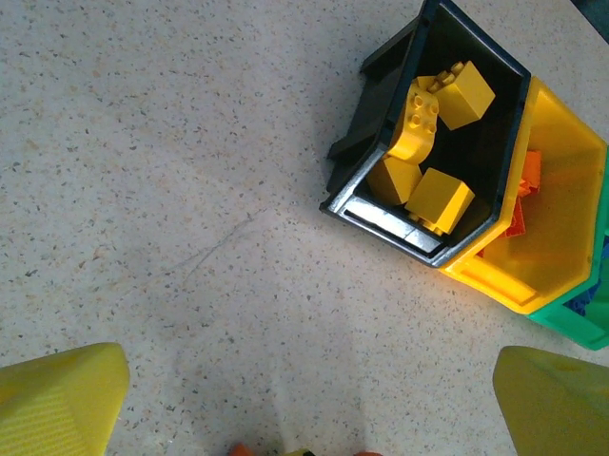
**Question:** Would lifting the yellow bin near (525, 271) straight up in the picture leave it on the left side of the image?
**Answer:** no

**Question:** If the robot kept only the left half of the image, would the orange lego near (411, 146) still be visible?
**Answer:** no

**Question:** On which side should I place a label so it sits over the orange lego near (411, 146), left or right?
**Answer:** right

